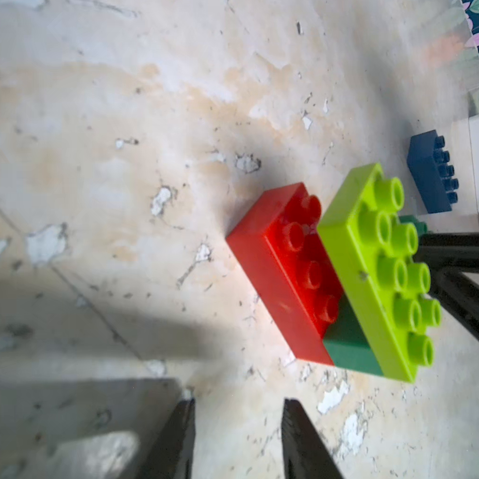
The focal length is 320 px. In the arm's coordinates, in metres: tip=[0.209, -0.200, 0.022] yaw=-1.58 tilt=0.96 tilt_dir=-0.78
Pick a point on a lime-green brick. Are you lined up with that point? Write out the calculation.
Lime-green brick: at (369, 243)
Where the gripper would land if lowered vertically: (241, 415)
Error right in the picture ~ 0.014 m
Error up in the picture ~ 0.047 m
Picture right, in the arm's axes = (cos(yaw), sin(yaw)) = (cos(-1.58), sin(-1.58)) = (-0.009, -1.000)
Picture up, in the arm's axes = (-sin(yaw), cos(yaw)) = (1.000, -0.009)
Move = error right * picture right + error up * picture up = 0.014 * (-0.009, -1.000) + 0.047 * (1.000, -0.009) = (0.047, -0.014) m
Target = tip + move = (0.209, -0.200) + (0.047, -0.014) = (0.256, -0.214) m
Distance to move = sqrt(0.047**2 + (-0.014)**2) = 0.049 m
Lined up (within 0.02 m)? 0.049 >= 0.02, so no
